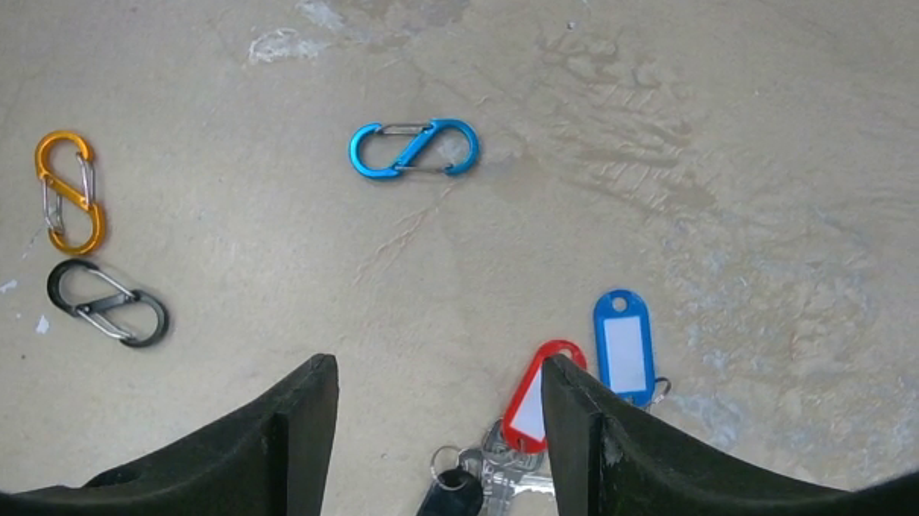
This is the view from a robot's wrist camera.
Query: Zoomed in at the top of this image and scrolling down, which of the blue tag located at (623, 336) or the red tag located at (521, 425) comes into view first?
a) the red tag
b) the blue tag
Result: b
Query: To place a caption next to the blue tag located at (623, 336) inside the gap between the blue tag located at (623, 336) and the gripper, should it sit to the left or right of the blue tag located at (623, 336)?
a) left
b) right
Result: a
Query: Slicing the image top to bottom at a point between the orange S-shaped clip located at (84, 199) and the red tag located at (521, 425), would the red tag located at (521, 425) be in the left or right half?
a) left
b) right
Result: b
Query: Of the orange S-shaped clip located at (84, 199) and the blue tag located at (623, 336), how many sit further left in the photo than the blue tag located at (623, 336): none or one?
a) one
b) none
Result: a
